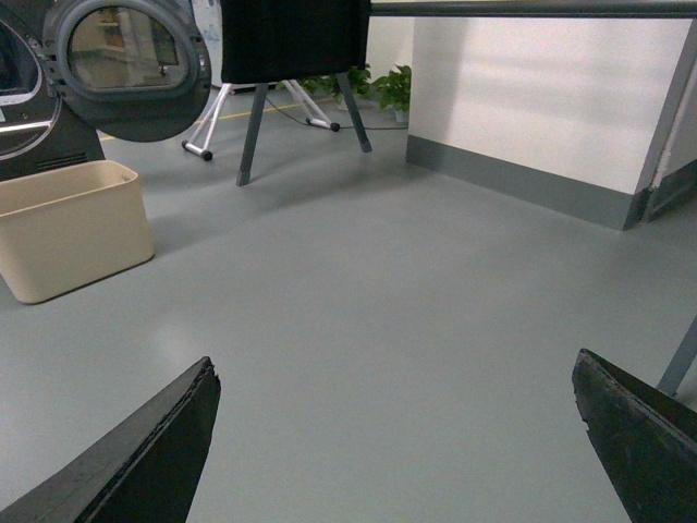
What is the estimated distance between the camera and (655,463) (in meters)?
0.076

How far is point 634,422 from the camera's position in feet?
0.260

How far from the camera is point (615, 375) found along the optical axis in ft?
0.286

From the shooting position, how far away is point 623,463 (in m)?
0.083

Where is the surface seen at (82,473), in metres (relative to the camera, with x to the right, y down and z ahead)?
(-0.041, 0.032, 0.066)

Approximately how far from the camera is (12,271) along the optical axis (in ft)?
3.156

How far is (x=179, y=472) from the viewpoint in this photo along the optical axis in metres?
0.081

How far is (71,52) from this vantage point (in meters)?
1.128

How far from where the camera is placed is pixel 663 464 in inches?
2.91

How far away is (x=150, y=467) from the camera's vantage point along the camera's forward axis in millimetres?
71
